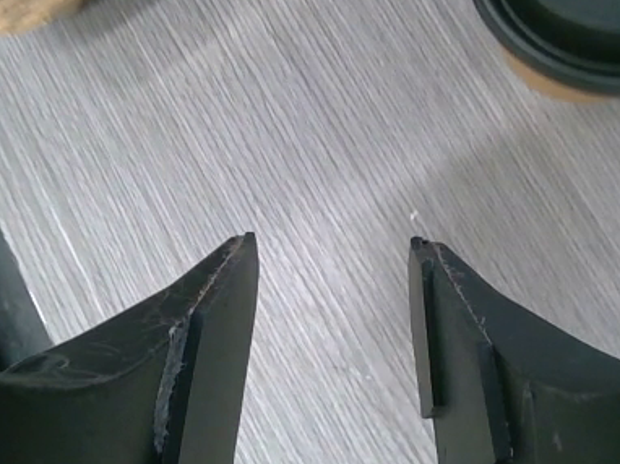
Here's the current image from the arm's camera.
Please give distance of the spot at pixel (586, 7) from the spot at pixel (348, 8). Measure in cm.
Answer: ~13.8 centimeters
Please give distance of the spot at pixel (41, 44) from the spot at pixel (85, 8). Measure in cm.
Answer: ~2.8 centimeters
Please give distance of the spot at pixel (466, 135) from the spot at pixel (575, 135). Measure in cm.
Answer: ~4.3 centimeters
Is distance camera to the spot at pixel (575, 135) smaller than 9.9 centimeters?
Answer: No
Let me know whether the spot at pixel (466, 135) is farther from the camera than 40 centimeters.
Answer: No
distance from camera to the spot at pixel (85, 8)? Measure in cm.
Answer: 30.0 centimeters or so.
